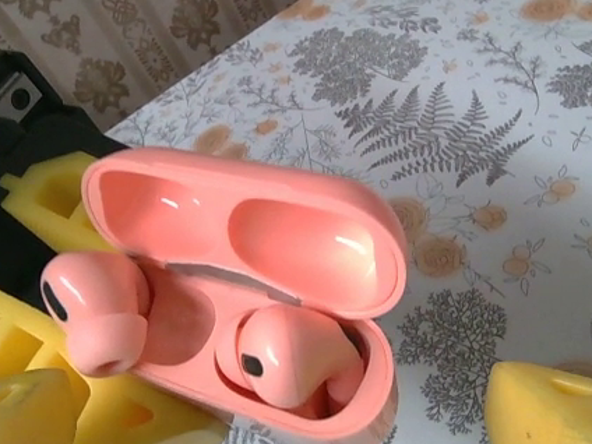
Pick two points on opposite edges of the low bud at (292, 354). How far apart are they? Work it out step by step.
True size ≈ 1.4 cm
Endpoints: (269, 402), (314, 312)
Size in pixels = √((314 - 269)² + (402 - 312)²) = 101 px
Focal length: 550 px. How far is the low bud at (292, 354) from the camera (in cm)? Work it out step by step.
Depth = focal length × true size / size in pixels = 550 × 1.4 / 101 = 7.6 cm
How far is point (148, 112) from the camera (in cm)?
59.9
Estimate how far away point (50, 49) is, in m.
0.620
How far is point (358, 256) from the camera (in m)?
0.083
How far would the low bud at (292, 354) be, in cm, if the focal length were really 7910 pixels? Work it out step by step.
Depth = focal length × true size / size in pixels = 7910 × 1.4 / 101 = 109.6 cm
